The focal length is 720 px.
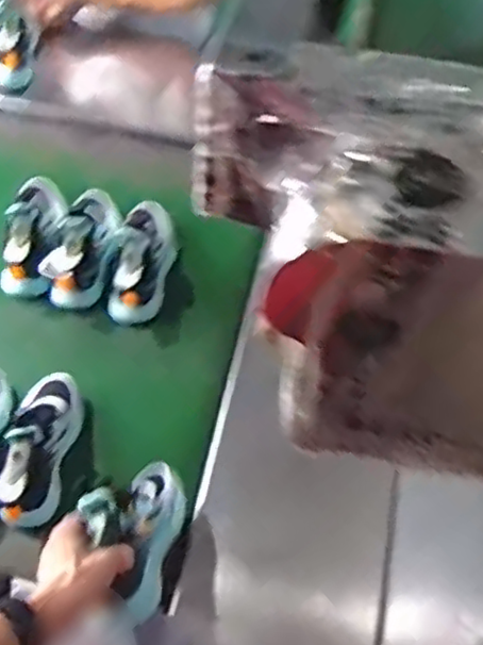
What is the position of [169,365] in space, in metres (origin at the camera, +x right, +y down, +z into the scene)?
(-0.104, 0.063, 1.030)

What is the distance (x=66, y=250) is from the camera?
1028 millimetres

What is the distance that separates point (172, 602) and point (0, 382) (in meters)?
0.40

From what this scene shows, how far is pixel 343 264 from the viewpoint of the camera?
32.6 cm

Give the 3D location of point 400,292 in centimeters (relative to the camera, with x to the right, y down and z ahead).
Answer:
(7.3, -1.3, 33.6)

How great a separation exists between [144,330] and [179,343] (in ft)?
0.20

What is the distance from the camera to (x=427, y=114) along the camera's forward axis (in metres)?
0.35

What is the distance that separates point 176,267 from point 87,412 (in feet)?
0.98

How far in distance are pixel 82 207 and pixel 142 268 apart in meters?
0.17

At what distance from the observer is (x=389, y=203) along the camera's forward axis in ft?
1.05

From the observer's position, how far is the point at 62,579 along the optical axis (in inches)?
23.81

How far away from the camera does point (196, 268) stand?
1.15 metres

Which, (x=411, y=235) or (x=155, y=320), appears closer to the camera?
(x=411, y=235)

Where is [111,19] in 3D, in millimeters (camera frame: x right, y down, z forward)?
(-254, -580, 1438)

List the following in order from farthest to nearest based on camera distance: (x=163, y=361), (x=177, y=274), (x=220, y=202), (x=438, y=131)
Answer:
1. (x=177, y=274)
2. (x=163, y=361)
3. (x=220, y=202)
4. (x=438, y=131)

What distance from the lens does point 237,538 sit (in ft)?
3.08

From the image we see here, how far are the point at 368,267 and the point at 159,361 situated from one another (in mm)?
736

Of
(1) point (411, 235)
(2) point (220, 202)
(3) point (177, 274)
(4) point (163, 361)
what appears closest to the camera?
(1) point (411, 235)

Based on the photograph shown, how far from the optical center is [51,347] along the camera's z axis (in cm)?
106.8

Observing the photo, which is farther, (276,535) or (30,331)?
(30,331)

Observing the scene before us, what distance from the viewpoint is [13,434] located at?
0.86 m

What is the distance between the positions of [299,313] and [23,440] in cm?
60.5
